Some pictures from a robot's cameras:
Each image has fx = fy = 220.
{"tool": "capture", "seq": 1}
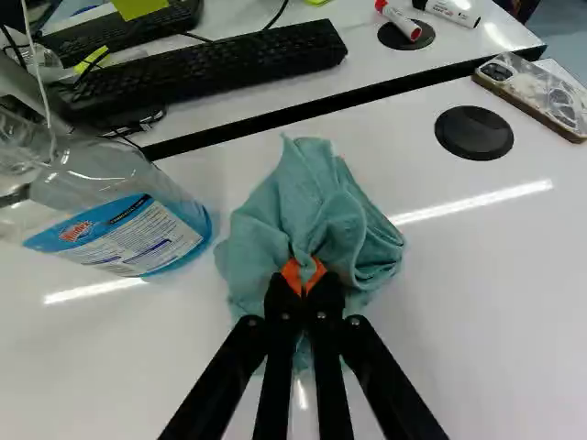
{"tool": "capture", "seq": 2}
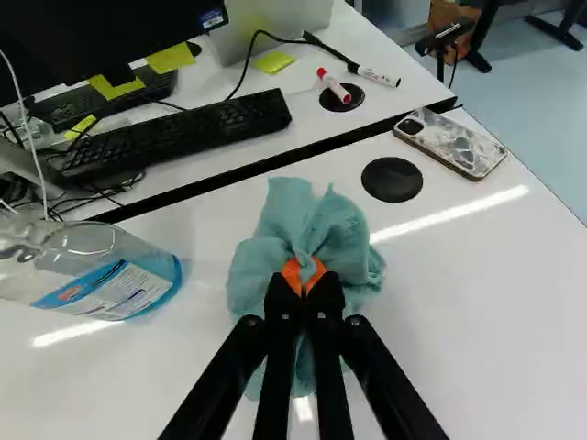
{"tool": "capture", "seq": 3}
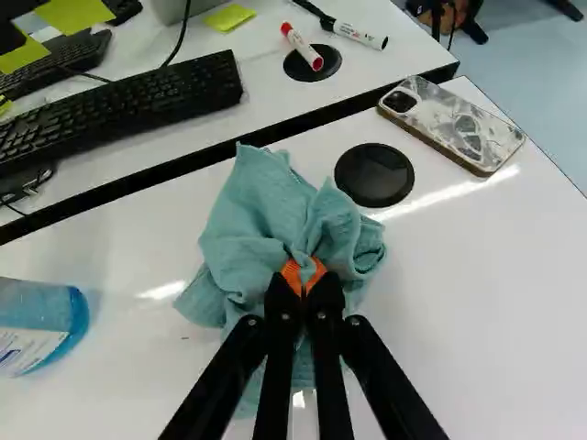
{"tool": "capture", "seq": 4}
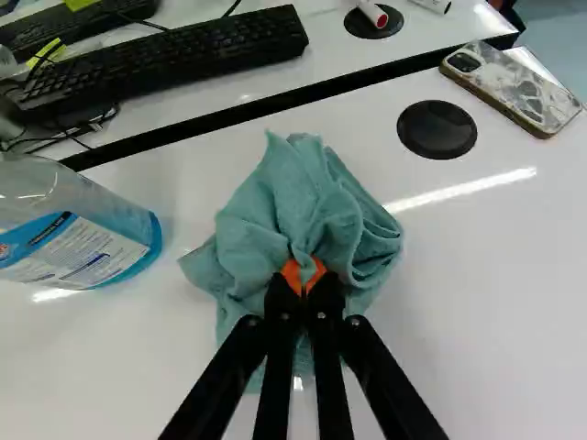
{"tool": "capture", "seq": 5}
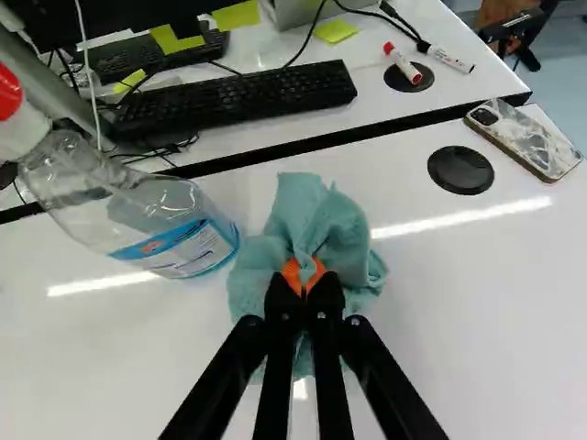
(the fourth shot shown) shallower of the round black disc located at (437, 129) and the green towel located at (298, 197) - the green towel
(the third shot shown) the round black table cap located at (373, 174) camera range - 25.2 centimetres
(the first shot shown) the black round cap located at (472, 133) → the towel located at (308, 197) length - 25.1 centimetres
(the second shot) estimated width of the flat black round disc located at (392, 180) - 9.1 centimetres
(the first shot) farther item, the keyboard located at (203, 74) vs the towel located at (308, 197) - the keyboard
